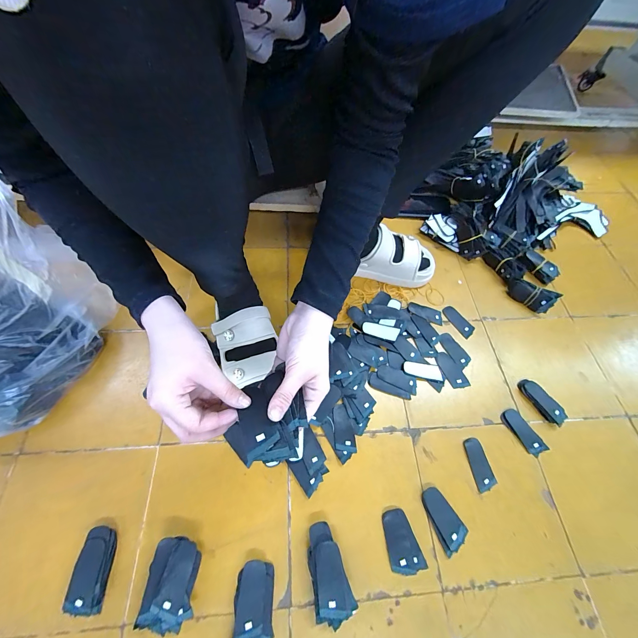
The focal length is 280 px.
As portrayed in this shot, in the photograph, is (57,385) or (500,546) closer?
(500,546)

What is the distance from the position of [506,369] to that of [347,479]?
35.0 centimetres

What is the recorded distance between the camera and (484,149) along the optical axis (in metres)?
0.668

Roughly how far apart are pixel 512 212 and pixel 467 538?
0.663 metres

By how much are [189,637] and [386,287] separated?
1.966ft

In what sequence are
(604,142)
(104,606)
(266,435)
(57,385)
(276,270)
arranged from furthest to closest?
(604,142)
(276,270)
(57,385)
(104,606)
(266,435)

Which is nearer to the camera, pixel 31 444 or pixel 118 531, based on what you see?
pixel 118 531

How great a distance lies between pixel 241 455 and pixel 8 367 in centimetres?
36.1

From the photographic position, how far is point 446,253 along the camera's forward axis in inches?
25.68

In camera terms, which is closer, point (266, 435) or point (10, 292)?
point (266, 435)

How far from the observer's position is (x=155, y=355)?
0.864 ft

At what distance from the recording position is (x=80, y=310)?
0.485 m

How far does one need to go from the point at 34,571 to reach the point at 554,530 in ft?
2.297

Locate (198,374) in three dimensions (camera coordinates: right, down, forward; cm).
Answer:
(-11.4, 5.2, 26.6)

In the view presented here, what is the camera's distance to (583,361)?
532mm

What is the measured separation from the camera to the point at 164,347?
10.45 inches

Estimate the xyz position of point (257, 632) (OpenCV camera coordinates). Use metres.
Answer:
(-0.073, 0.374, 0.335)

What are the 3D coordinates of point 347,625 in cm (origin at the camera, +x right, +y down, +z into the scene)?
(3.6, 38.1, 34.9)

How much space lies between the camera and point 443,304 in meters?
0.591

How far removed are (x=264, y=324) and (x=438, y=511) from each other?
379mm

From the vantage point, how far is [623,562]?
1.265 feet

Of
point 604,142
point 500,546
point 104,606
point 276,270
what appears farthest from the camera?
point 604,142

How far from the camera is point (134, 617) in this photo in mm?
341
